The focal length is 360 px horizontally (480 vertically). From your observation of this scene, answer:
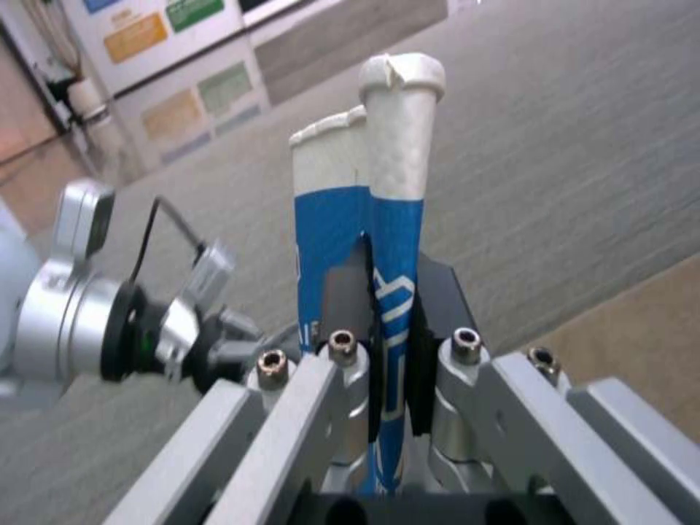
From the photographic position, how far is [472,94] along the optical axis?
1500 mm

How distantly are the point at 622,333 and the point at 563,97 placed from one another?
85.8 centimetres

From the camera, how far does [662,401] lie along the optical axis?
0.536 m

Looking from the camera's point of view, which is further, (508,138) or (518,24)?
(518,24)

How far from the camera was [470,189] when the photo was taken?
1.069 metres

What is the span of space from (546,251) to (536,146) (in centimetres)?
40.2

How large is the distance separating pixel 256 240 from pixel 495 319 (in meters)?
0.888

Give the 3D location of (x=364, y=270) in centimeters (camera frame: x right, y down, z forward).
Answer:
(0.4, 0.2, 11.0)

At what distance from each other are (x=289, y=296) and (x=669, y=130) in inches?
43.45

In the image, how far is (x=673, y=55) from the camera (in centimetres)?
116.7

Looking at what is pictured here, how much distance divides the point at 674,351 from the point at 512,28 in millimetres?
1709

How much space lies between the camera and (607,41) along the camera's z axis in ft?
4.588

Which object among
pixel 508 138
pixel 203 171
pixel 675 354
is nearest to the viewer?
pixel 675 354

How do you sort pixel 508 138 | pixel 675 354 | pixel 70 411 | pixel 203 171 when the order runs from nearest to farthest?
pixel 675 354
pixel 70 411
pixel 508 138
pixel 203 171

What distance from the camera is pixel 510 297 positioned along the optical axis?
0.766 metres

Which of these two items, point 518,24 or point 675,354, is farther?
point 518,24

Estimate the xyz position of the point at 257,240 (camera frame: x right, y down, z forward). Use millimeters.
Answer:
(-350, -58, 1311)

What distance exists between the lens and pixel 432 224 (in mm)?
1022

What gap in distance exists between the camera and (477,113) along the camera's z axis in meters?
1.374

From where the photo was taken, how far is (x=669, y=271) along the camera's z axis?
2.190 feet

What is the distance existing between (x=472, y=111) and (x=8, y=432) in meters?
1.753

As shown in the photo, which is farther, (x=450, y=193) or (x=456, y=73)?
(x=456, y=73)

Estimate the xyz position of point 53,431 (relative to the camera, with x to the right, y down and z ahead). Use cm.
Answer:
(-82.7, 35.5, 96.5)
